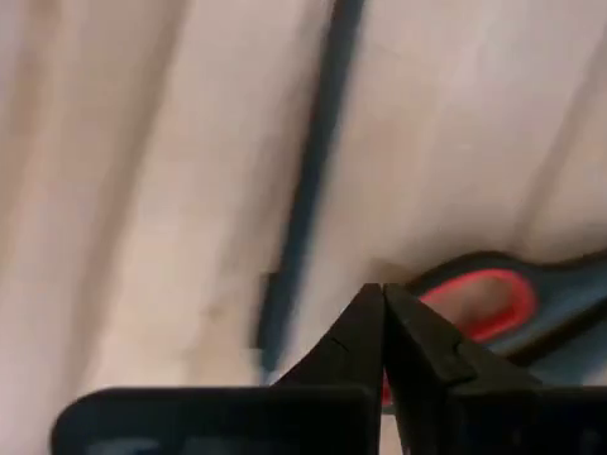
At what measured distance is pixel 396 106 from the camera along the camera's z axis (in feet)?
0.414

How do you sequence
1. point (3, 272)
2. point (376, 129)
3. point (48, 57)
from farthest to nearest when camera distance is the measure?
point (3, 272)
point (48, 57)
point (376, 129)

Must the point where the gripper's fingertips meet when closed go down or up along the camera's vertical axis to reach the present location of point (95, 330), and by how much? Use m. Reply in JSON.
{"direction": "down", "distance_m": 0.021}

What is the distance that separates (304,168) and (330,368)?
86 millimetres

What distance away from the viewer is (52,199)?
6.37 inches

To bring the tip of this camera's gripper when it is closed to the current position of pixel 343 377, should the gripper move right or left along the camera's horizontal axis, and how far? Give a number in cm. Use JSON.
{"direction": "left", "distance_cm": 1.7}

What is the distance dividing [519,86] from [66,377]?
19.9 cm

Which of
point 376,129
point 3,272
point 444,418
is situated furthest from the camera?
point 3,272

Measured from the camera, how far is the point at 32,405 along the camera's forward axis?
0.600 ft

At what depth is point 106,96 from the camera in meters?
0.149

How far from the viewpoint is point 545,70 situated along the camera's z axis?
0.374ft

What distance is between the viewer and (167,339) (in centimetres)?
16.1

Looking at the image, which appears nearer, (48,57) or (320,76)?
(320,76)

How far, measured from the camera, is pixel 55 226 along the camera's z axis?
0.538 ft

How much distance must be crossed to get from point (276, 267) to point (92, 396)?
0.359ft

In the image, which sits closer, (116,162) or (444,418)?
(444,418)

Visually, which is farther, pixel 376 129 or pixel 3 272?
pixel 3 272

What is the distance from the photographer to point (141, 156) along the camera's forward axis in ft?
0.493

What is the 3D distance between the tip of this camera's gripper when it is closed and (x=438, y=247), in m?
0.034

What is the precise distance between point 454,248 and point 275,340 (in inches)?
2.82

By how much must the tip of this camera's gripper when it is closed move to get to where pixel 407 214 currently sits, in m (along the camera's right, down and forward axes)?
(0.012, -0.023, 0.024)

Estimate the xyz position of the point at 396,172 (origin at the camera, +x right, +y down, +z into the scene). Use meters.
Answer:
(0.030, -0.018, 0.130)

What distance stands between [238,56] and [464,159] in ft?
0.262

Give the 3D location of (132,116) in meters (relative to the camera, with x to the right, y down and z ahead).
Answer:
(-0.058, -0.038, 0.148)

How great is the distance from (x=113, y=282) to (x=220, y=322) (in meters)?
0.044

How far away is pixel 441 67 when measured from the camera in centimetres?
12.1

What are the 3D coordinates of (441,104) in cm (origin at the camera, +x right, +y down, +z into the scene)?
(4.3, -3.8, 12.3)
